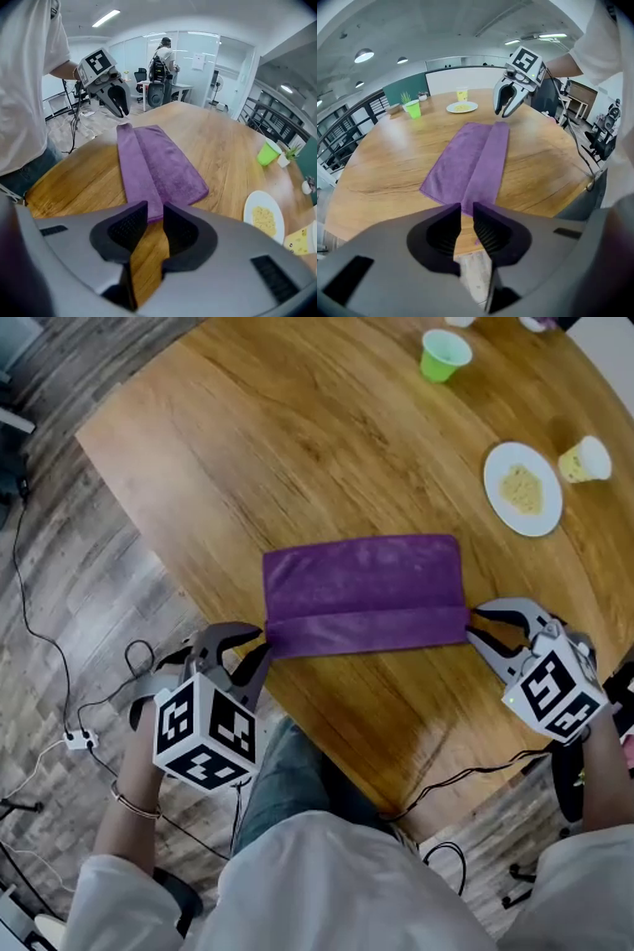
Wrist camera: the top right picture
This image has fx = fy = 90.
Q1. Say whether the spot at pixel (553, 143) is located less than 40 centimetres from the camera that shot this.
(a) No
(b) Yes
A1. b

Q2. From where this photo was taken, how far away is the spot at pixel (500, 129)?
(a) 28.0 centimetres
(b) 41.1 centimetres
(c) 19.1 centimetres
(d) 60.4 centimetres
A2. a

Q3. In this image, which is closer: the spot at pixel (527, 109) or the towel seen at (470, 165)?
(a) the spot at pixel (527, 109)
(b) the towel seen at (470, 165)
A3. b

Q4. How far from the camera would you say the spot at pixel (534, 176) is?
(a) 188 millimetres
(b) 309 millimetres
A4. a

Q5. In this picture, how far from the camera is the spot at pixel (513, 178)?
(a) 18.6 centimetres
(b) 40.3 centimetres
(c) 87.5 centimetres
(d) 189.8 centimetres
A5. a

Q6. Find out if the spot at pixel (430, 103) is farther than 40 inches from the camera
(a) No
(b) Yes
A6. a

